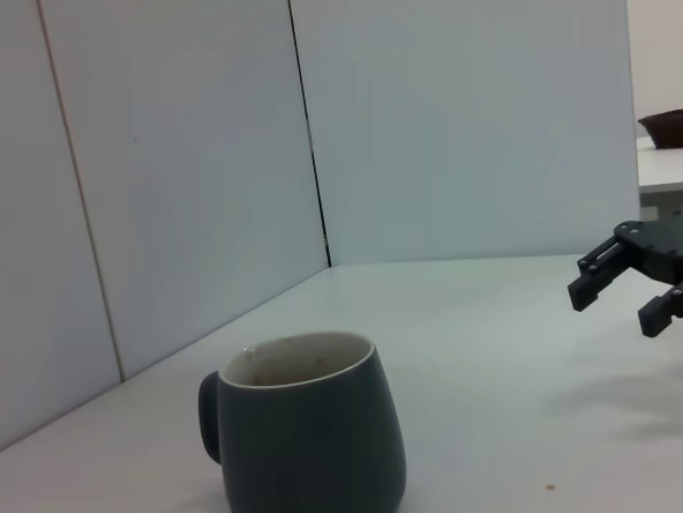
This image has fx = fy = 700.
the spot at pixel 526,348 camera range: 563 millimeters.
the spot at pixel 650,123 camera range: 2088 millimeters.
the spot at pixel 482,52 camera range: 833 millimeters.
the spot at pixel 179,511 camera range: 399 millimeters.
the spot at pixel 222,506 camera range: 396 millimeters.
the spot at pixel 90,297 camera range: 597 millimeters.
